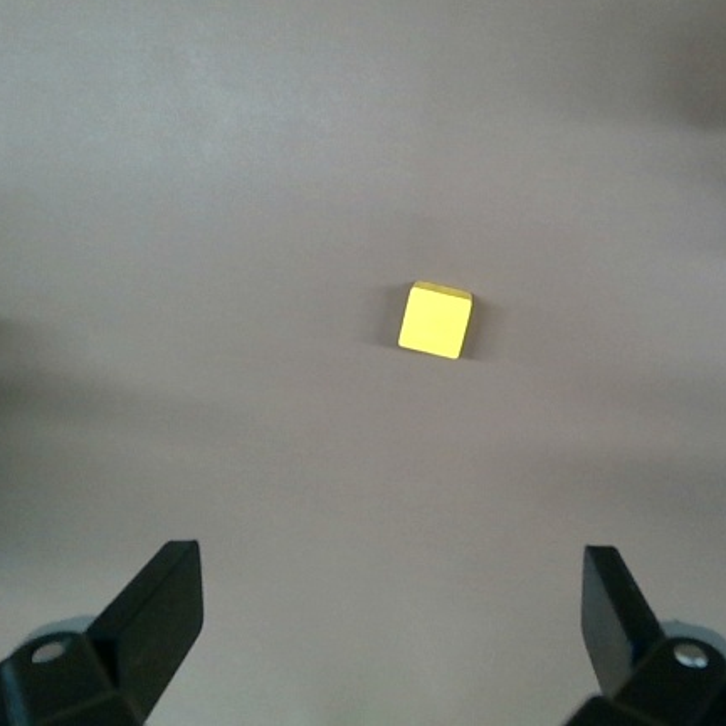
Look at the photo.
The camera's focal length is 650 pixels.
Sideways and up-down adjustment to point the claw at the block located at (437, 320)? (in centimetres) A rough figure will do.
1 cm right / 2 cm up
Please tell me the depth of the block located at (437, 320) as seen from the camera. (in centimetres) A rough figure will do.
52 cm
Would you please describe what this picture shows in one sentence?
A small yellow cube sits alone on a plain grey surface, with the two black fingers of a gripper visible at the bottom corners.
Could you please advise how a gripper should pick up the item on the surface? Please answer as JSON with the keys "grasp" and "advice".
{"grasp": "pinch two opposite sides", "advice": "Please rotate the gripper slightly to line up with the flat sides, then close gently and lift straight up."}
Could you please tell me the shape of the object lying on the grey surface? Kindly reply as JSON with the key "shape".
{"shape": "cube"}
